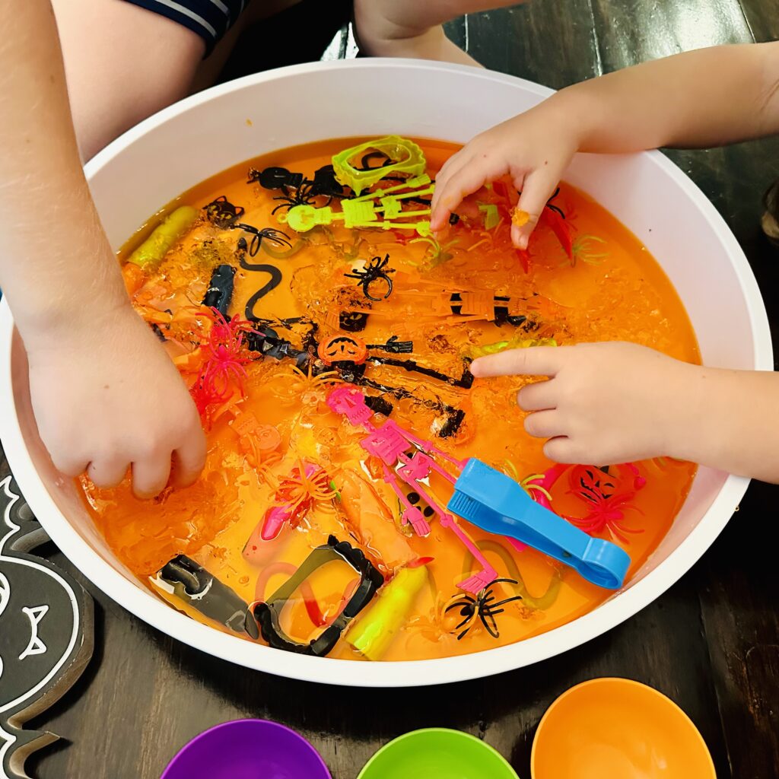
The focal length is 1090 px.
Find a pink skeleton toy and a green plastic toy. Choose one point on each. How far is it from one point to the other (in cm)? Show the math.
Pink skeleton toy: pixel (410, 472), depth ≈ 64.6 cm
Green plastic toy: pixel (369, 210), depth ≈ 73.0 cm
Offset across the image ≈ 17.1 cm
Depth offset = 73.0 − 64.6 = 8.4 cm
Distance = √(offset across the image² + depth offset²) = √(17.1² + 8.4²) = 19.1 cm
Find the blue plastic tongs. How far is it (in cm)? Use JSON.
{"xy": [533, 524], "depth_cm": 59.3}
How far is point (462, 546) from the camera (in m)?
0.64
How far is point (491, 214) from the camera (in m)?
0.72
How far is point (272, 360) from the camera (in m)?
0.68
